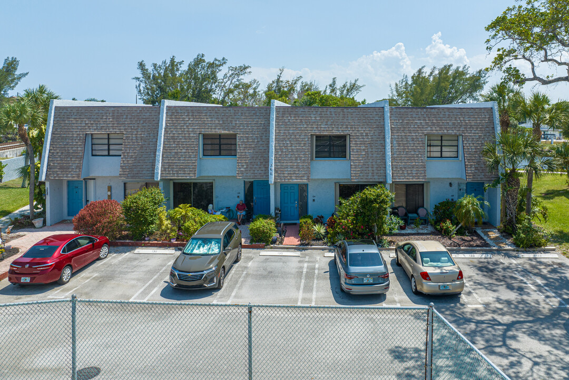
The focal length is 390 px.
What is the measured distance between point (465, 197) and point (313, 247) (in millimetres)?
7999

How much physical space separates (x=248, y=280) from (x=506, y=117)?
55.0 feet

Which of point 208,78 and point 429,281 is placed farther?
point 208,78

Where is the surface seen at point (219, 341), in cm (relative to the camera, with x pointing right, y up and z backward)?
(-158, -370, -957)

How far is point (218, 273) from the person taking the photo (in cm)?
1366

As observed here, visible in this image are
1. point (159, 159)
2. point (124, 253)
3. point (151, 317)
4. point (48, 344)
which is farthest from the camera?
point (159, 159)

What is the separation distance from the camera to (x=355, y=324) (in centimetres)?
1071

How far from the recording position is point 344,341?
9531 millimetres

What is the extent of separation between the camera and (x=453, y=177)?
21688 millimetres

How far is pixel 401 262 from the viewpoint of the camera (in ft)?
50.2

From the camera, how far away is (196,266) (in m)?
13.3

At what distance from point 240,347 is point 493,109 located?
762 inches

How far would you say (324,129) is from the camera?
854 inches

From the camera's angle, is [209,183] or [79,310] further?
[209,183]

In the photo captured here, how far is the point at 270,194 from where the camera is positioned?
22.6 m

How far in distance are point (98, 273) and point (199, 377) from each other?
30.5 feet

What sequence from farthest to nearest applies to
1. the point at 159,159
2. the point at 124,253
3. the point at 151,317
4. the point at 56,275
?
the point at 159,159
the point at 124,253
the point at 56,275
the point at 151,317

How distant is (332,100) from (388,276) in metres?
41.4

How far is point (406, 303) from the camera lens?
41.7 ft

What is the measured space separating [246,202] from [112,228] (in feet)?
25.0

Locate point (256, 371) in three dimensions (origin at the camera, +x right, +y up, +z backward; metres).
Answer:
(-0.60, -3.88, -8.39)

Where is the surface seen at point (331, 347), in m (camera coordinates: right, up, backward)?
(1.10, -3.71, -9.28)

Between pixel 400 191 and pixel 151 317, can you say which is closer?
pixel 151 317
